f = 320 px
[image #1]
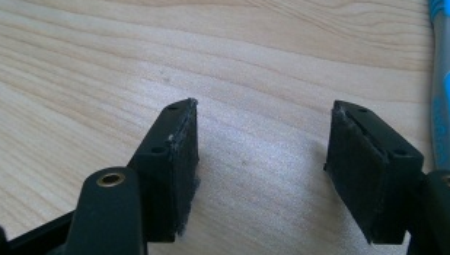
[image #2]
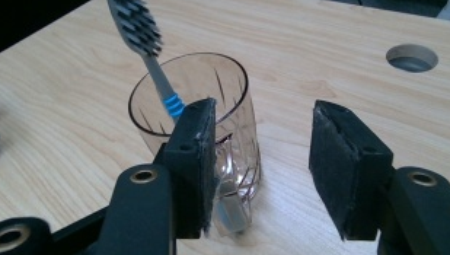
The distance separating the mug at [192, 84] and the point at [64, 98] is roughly 23.8 cm.
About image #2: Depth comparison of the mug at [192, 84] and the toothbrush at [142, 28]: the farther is the mug.
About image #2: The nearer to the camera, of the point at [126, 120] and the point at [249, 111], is the point at [249, 111].
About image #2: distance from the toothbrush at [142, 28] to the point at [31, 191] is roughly 25.7 cm
